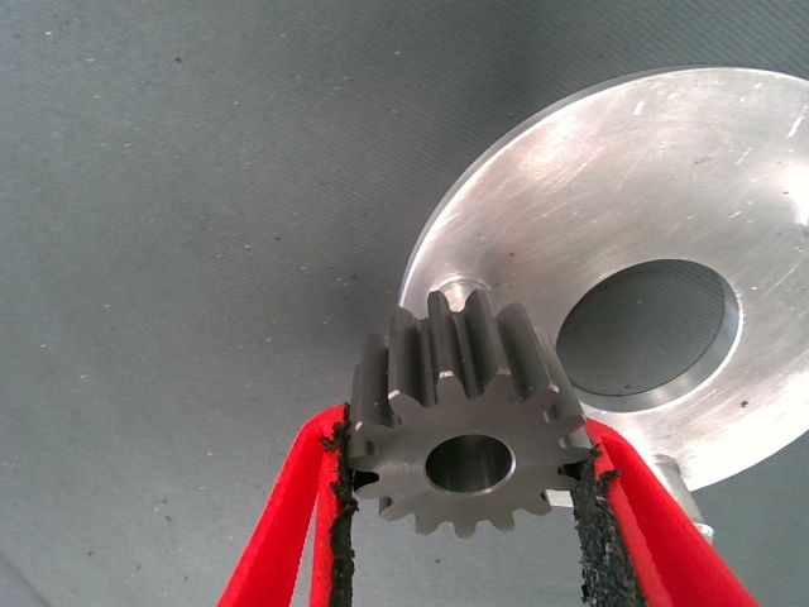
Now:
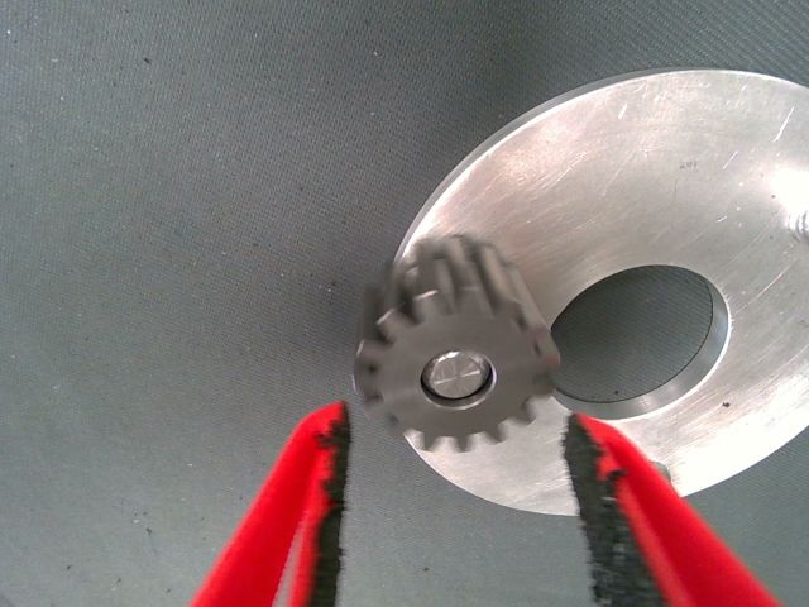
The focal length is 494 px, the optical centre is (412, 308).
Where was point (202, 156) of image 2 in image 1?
[229, 151]
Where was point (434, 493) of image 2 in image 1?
hidden
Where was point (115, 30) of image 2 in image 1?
[149, 31]
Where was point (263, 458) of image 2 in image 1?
[281, 448]
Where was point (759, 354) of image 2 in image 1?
[770, 349]
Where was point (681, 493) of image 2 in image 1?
[690, 488]
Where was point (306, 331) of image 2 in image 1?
[325, 323]
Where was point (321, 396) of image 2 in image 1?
[339, 387]
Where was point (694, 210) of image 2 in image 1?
[707, 206]
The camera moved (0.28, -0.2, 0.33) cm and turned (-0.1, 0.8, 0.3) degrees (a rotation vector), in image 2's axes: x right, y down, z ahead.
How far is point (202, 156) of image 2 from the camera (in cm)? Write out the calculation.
In image 1: (229, 151)
Lens distortion: small
Corrected for the turn = (229, 151) rotated by (0.1, -0.8, -0.3) degrees = (220, 150)
Disparity in x = 220 - 202 = 18 px
Pixels from centre = 220 - 412 = -192 px
Depth = (focal length · move right - pixels from centre · move ahead) / disparity = (494 · 0.28 - (-192) · 0.33) / 18 = (138.32 - (-63.36)) / 18 = 201.68 / 18 = 11.2 cm
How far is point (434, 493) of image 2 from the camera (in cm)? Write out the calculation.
In image 1: hidden, so can't triangulate
Depth by eye ≈ 16.6 cm
